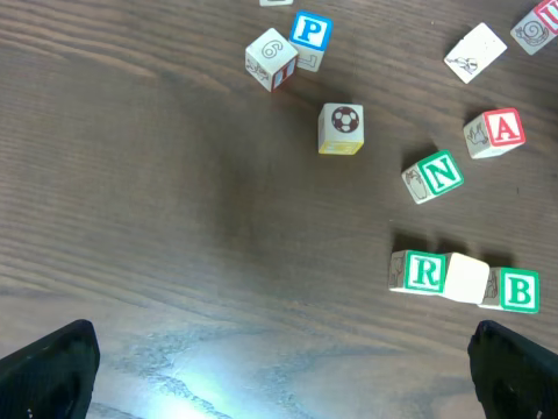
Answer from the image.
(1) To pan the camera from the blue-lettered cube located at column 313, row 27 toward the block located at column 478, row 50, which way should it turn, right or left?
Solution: right
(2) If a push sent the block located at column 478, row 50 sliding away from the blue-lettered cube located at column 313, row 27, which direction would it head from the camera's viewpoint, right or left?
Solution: right
